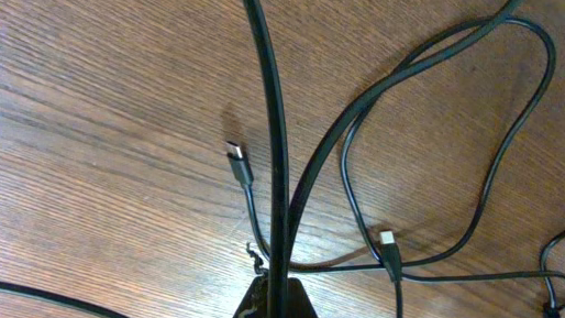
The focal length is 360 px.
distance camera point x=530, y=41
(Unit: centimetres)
17.8 centimetres
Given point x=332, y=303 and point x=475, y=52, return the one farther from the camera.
point x=332, y=303
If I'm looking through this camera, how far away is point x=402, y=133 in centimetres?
18.5 centimetres
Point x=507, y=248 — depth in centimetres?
23.0 centimetres
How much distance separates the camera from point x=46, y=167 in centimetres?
16.1 centimetres
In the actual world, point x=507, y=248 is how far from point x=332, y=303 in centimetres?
12.1 centimetres
